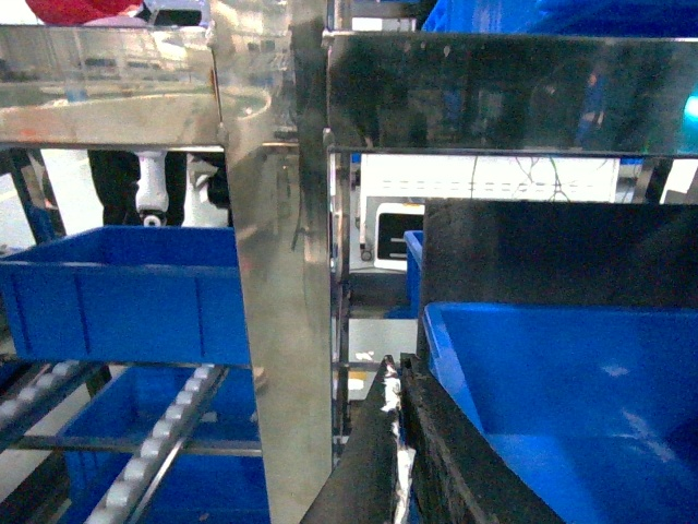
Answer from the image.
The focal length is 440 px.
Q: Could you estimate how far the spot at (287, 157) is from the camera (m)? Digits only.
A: 0.157
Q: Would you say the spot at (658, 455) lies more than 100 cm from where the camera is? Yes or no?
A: No
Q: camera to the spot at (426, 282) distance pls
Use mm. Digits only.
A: 481
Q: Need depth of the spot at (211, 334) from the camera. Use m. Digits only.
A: 0.705
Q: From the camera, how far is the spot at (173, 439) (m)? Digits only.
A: 0.556
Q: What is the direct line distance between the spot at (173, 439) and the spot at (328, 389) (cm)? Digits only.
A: 45.1
